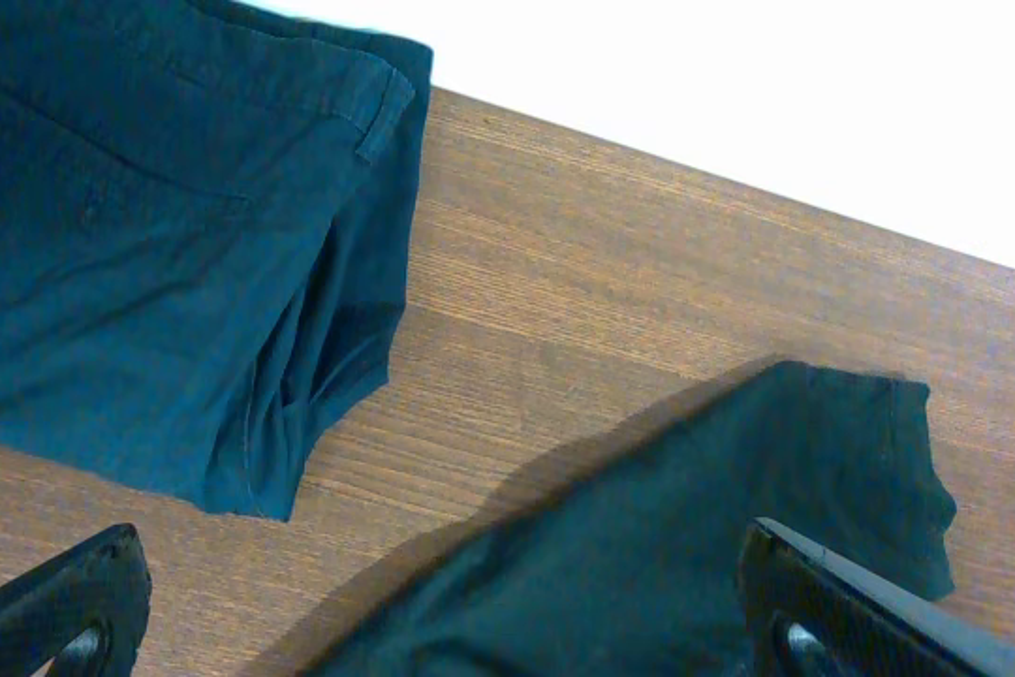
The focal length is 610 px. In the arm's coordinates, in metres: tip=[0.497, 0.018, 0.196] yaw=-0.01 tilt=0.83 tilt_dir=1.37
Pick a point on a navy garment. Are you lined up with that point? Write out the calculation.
Navy garment: at (134, 160)
Spot straight below the gripper: (354, 563)
Offset right in the picture ≈ -0.117 m
Offset up in the picture ≈ 0.175 m
Picture right, in the arm's axes = (cos(yaw), sin(yaw)) = (cos(-0.01), sin(-0.01)) = (1.000, -0.010)
Picture up, in the arm's axes = (-sin(yaw), cos(yaw)) = (0.010, 1.000)
Move = offset right × picture right + offset up × picture up = -0.117 × (1.000, -0.010) + 0.175 × (0.010, 1.000) = (-0.115, 0.176) m
Target = tip + move = (0.497, 0.018) + (-0.115, 0.176) = (0.382, 0.194) m
Length of the move = √((-0.115)² + 0.176²) = 0.210 m
Lined up (within 0.02 m)? 0.210 ≥ 0.02, so no
